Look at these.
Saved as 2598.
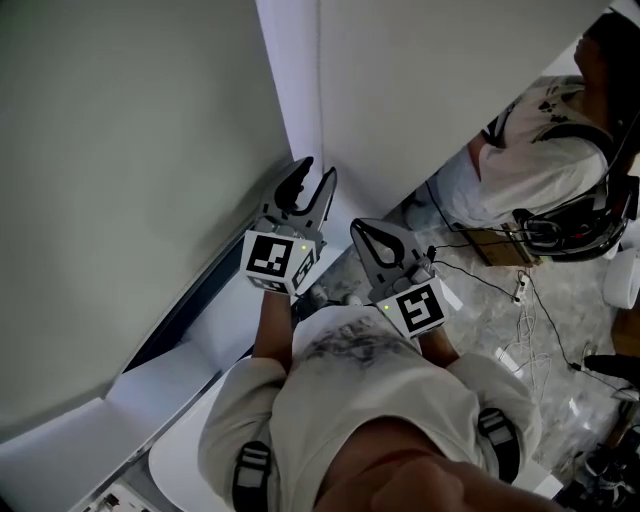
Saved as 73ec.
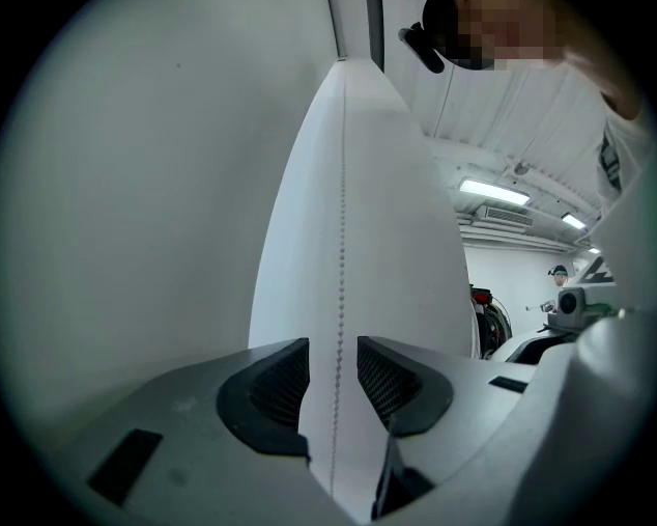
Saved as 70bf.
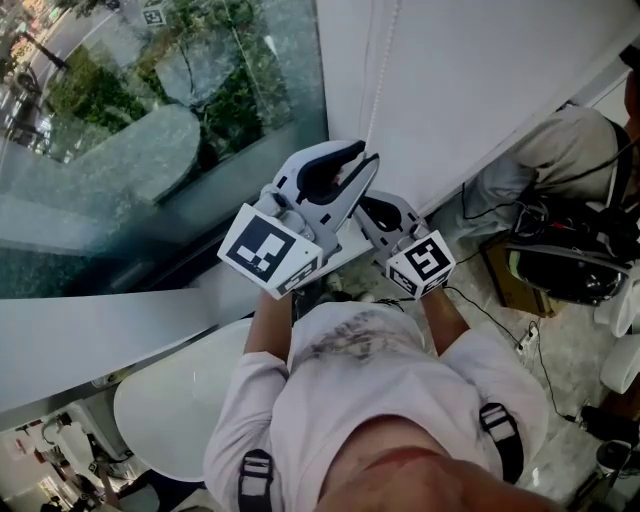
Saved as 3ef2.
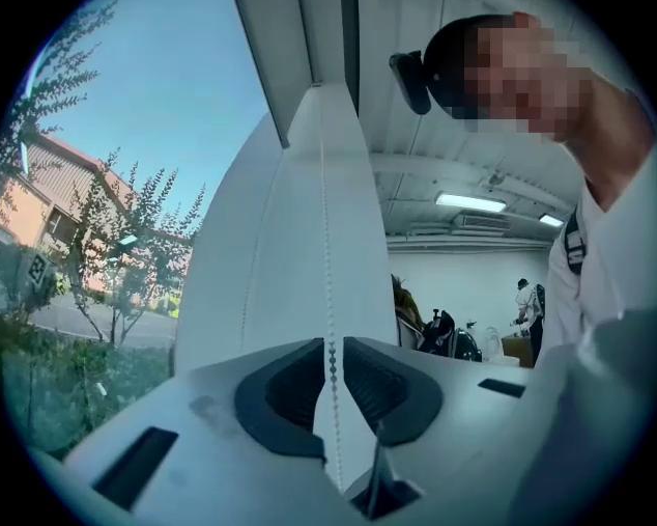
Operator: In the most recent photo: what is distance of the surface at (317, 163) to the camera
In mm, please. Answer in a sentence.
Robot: Seen from the camera, the surface at (317, 163) lies at a depth of 303 mm.
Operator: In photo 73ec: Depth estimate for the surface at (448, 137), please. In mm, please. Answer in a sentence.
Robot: The distance from the camera to the surface at (448, 137) is 1072 mm.
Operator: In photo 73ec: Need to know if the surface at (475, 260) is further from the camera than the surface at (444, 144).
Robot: yes
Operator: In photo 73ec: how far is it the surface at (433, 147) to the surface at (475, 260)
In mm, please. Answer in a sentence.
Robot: distance from the surface at (433, 147) to the surface at (475, 260) is roughly 2233 mm
